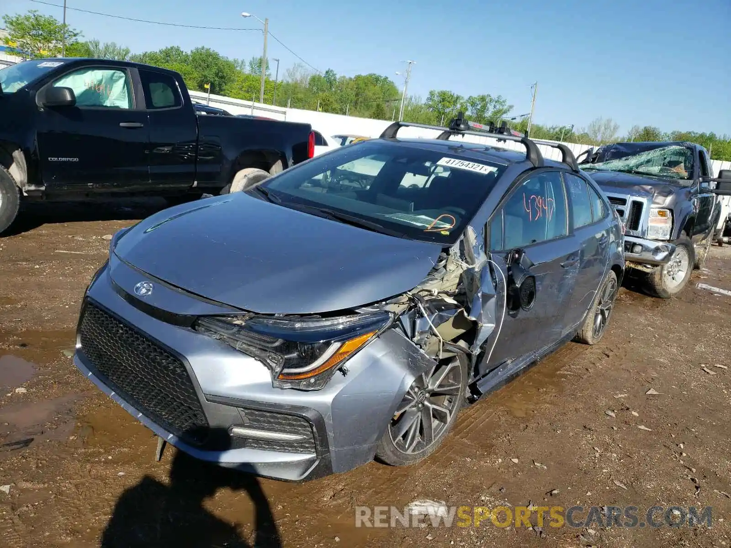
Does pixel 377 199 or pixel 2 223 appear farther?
pixel 2 223

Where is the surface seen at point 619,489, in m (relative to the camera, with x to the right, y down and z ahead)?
(1.44, 1.23, 3.29)

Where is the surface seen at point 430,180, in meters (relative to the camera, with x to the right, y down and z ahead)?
(0.43, -0.61, 3.81)

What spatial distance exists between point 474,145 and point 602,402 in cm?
220

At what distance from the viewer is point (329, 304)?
8.28ft

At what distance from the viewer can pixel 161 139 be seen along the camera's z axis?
7.06m

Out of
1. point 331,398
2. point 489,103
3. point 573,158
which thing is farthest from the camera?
point 489,103

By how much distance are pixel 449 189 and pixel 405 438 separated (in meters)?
1.57

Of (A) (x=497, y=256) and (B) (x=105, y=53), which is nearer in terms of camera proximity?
(A) (x=497, y=256)

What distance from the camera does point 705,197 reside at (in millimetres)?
8391

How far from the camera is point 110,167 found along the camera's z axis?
6625 mm

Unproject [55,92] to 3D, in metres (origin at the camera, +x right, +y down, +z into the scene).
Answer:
(-3.17, -1.86, 5.93)

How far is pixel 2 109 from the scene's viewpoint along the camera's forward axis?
19.1ft

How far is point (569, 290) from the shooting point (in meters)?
4.24

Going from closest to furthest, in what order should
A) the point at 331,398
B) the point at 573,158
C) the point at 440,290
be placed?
the point at 331,398 → the point at 440,290 → the point at 573,158

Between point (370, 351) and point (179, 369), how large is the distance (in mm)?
810

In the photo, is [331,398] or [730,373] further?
[730,373]

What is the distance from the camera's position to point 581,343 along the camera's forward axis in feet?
18.4

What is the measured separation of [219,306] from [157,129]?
17.3ft

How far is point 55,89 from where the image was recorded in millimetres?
5941

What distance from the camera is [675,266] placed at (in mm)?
7918

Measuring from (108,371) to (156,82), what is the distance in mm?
5366

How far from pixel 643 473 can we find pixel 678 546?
646 millimetres
